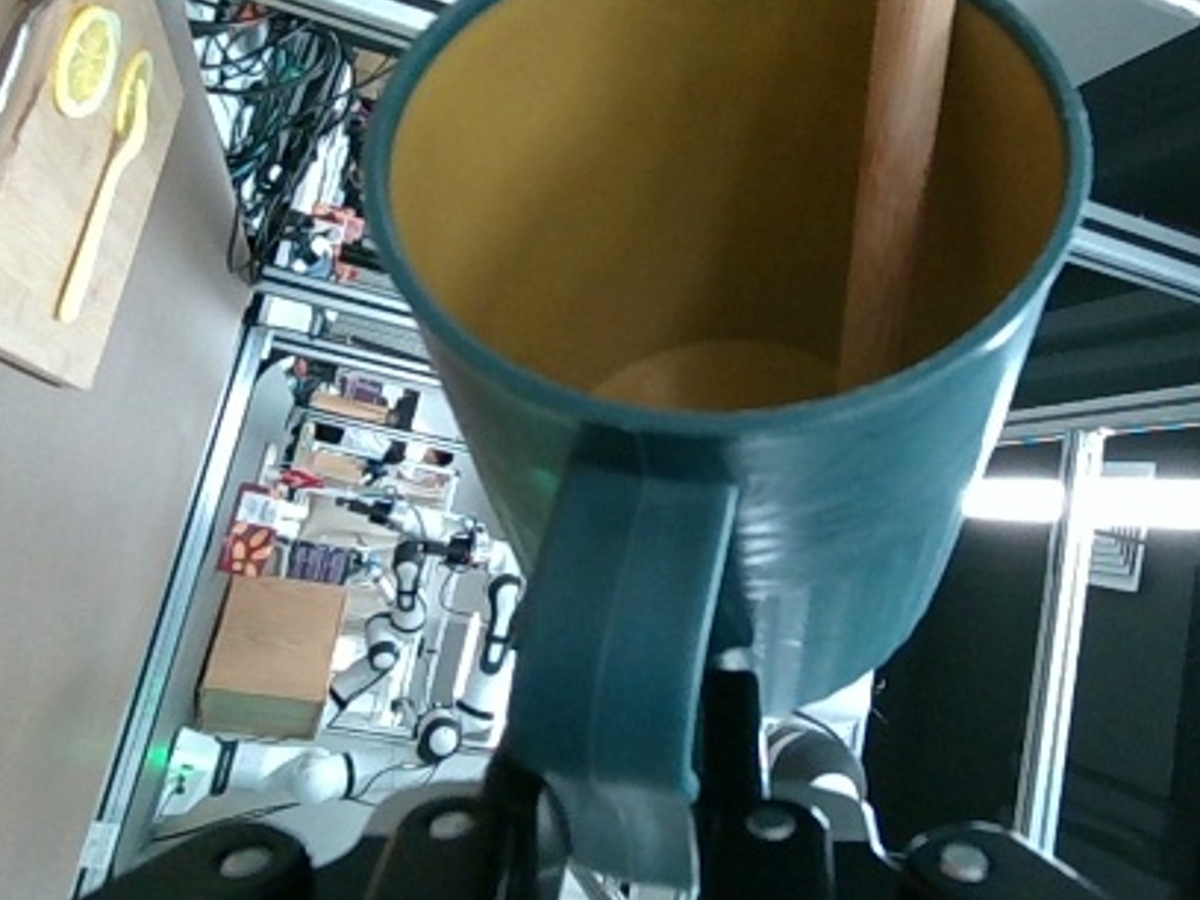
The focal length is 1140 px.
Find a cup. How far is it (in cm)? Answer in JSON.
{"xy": [613, 148], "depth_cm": 16.9}
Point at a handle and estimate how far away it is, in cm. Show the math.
Location: (619, 604)
Endpoints: (518, 648), (702, 669)
Size in pixels = √((702 − 518)² + (669 − 648)²) = 185 px
True size ≈ 1.8 cm
Distance = focal length × true size / size in pixels = 1140 × 1.8 / 185 = 11.1 cm
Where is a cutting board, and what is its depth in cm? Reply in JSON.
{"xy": [4, 257], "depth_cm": 56.9}
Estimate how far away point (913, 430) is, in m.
0.12
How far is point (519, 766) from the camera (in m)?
0.12
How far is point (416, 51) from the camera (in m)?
0.13
